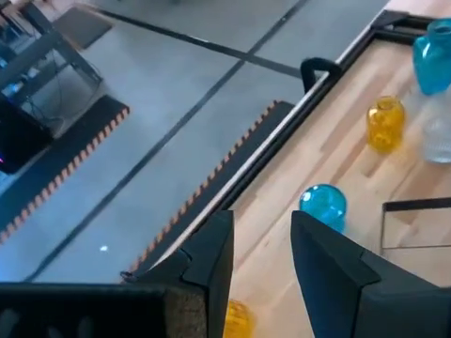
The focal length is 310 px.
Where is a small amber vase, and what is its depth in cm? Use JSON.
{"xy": [385, 115], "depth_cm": 49.2}
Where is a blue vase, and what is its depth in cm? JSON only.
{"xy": [440, 52], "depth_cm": 51.4}
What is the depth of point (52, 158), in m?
2.462
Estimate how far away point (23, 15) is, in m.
2.422
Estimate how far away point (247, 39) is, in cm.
244.2
